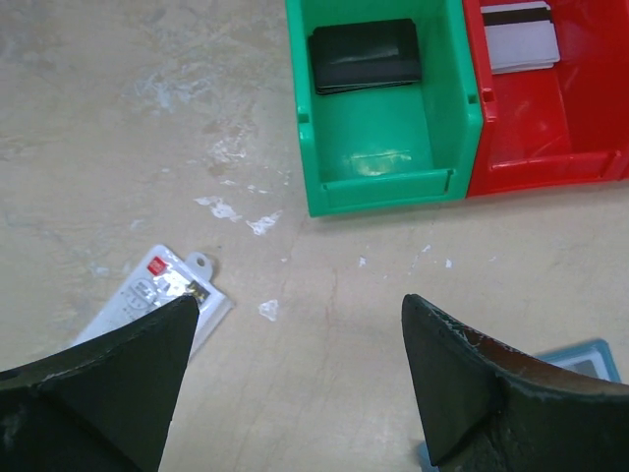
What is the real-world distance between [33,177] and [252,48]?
0.722ft

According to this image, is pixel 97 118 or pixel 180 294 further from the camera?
pixel 97 118

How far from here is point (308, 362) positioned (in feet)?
1.005

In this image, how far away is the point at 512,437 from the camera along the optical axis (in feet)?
0.220

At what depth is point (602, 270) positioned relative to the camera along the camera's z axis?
31.4 cm

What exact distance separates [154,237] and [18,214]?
0.395ft

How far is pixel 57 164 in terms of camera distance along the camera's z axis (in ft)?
1.072

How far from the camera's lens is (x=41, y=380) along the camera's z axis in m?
0.068

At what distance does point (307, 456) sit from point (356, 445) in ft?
0.130

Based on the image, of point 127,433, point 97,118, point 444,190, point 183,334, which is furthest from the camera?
point 97,118

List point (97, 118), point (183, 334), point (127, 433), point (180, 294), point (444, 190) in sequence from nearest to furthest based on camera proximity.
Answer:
1. point (127, 433)
2. point (183, 334)
3. point (444, 190)
4. point (180, 294)
5. point (97, 118)

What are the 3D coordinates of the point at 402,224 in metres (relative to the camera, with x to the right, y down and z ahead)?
(0.069, -0.012, 0.319)

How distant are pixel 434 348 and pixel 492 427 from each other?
3.5cm

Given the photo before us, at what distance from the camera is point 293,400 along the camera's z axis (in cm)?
30.3

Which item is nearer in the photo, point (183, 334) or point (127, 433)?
point (127, 433)

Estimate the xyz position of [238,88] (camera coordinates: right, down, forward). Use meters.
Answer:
(-0.071, -0.132, 0.335)

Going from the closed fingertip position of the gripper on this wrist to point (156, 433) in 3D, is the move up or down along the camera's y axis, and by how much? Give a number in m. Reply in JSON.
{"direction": "down", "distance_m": 0.031}

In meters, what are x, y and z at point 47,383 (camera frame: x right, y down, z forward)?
(-0.048, 0.025, 0.066)

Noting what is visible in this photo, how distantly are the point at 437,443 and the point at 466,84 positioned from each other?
8.84 inches

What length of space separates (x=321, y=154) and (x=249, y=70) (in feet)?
0.334

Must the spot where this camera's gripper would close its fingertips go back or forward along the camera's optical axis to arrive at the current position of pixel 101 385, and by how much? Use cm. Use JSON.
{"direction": "back", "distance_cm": 6.7}

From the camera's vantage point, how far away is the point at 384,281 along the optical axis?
0.314 metres

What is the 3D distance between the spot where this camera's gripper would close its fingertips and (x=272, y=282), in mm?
169

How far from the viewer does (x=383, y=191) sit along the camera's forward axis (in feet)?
0.931

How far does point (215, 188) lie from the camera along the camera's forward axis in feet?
1.062

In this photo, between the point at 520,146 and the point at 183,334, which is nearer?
the point at 183,334

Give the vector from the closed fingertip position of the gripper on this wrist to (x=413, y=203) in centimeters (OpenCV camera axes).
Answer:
(8.0, -5.3, 14.6)
